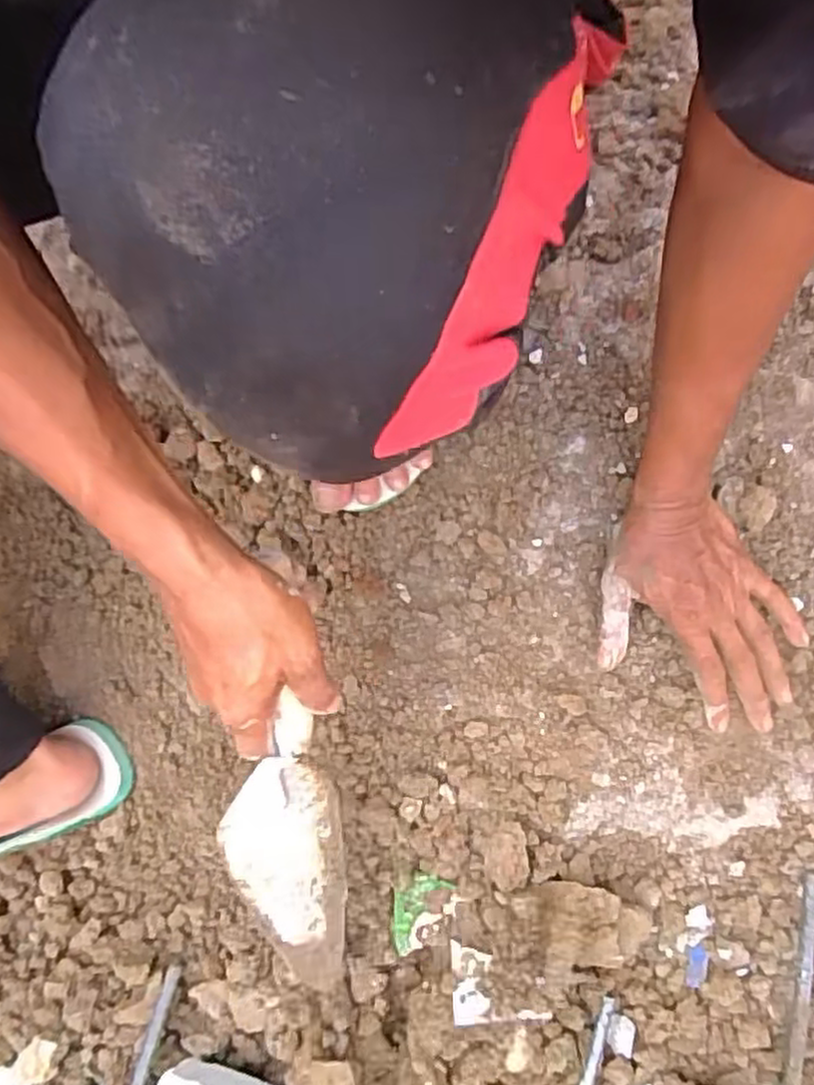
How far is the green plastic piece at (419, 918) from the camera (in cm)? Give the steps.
Endpoints: (419, 872), (404, 958)
Actual size ~ 6.6 cm
Apparent size = sqrt((419 - 404)**2 + (958 - 872)**2) = 87 px
Focal length ~ 750 px
Depth = focal length * actual size / apparent size = 750 * 6.6 / 87 = 56.9 cm
